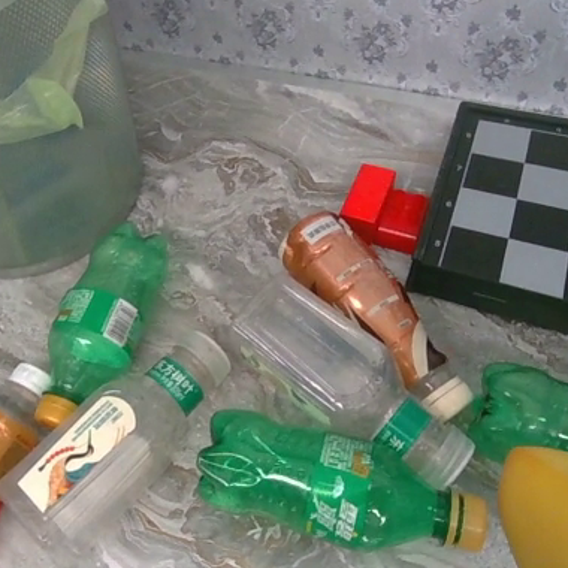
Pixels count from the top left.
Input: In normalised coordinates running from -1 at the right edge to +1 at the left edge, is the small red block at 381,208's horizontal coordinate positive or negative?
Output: negative
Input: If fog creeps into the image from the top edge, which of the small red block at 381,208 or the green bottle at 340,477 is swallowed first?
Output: the small red block
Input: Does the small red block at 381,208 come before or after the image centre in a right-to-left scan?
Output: before
